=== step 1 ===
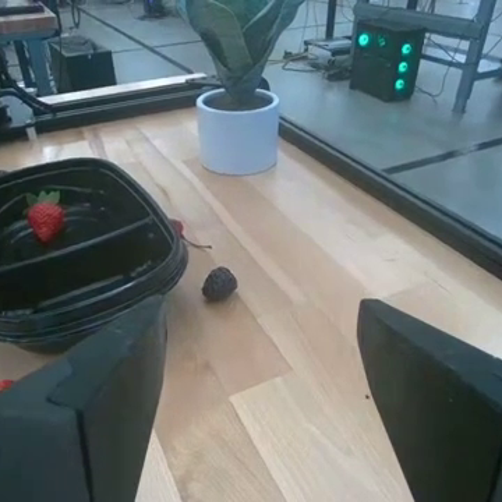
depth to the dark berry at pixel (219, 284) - 34.8 cm
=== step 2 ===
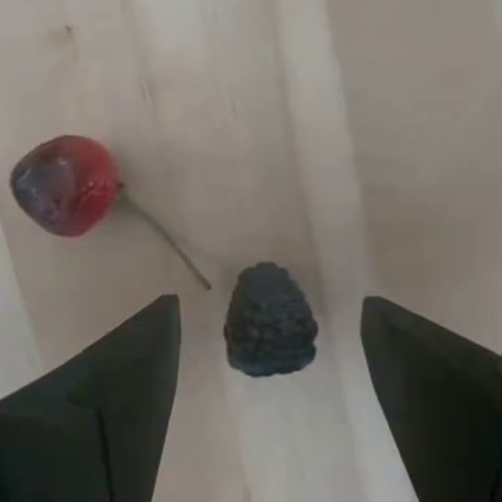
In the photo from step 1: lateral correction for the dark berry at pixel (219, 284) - left
